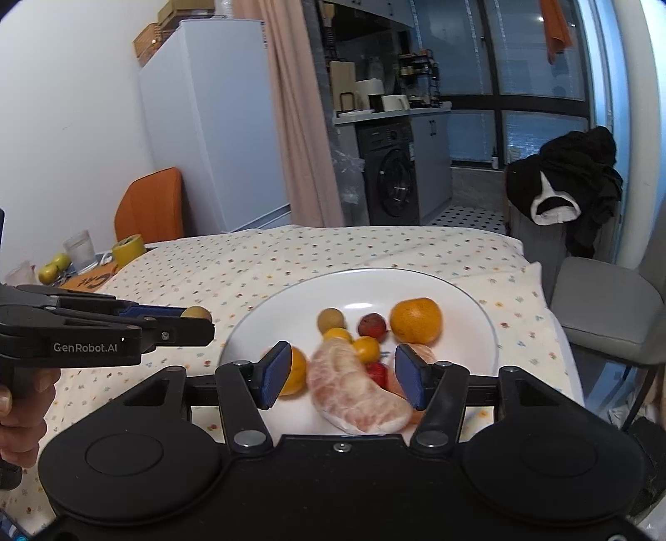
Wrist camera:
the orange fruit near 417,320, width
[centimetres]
4.2 cm
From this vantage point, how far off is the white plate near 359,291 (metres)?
0.297 m
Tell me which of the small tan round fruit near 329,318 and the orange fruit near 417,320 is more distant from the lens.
The small tan round fruit
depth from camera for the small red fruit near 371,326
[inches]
9.7 in
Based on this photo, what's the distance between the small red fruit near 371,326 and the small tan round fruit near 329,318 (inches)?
1.6 in
